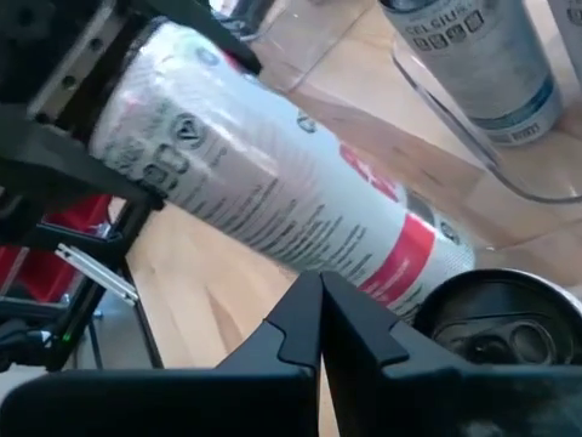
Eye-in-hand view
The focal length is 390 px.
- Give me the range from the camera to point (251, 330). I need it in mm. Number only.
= 424
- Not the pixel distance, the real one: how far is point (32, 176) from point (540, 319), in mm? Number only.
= 180
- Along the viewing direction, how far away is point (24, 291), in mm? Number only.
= 2442
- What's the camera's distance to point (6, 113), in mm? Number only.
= 140
